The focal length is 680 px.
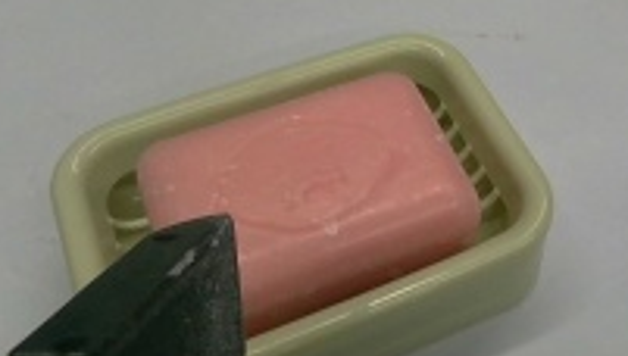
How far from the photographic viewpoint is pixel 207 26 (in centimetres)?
26.8

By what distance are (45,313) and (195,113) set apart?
0.071 metres

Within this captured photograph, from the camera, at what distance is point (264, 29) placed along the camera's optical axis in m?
0.264

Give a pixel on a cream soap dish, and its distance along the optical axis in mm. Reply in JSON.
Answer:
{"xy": [510, 176], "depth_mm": 182}

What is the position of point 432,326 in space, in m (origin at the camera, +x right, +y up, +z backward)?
(0.032, -0.040, -0.178)

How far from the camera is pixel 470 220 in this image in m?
0.167

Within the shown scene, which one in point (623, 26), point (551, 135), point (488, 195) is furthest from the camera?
point (623, 26)

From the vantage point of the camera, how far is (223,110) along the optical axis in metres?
0.205

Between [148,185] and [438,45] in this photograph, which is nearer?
[148,185]

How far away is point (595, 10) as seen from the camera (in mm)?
257

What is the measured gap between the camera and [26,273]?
215mm

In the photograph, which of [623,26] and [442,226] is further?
[623,26]

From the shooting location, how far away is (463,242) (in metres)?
0.169

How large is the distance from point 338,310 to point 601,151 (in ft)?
0.377

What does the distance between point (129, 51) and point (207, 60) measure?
0.029 metres

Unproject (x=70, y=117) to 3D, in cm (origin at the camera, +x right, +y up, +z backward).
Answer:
(-8.0, 2.0, -24.8)

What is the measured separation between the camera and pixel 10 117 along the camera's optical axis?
25.0cm
